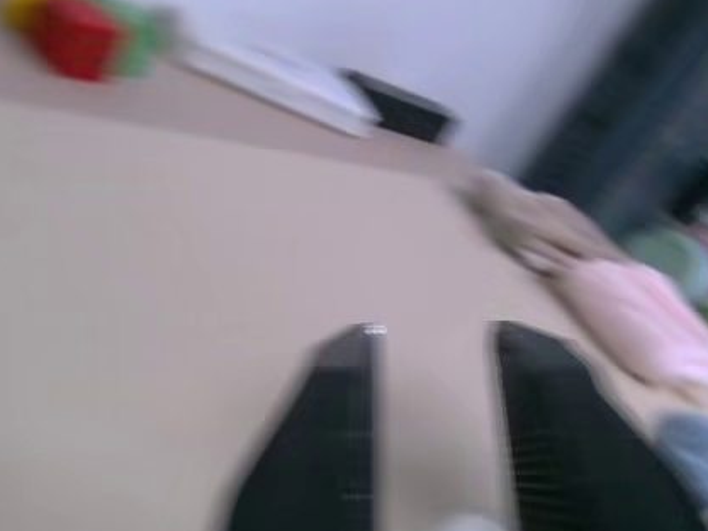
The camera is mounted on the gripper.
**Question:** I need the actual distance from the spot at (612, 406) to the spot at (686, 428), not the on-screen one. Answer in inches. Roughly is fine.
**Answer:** 15 in

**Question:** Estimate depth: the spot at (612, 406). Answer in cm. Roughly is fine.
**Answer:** 7 cm

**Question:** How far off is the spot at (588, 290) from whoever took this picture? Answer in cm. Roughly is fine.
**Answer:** 58 cm

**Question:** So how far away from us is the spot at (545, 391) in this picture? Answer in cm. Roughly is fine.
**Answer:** 8 cm

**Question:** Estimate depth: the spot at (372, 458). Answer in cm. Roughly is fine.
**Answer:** 7 cm

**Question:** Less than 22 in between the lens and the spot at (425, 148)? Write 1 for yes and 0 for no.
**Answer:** 0

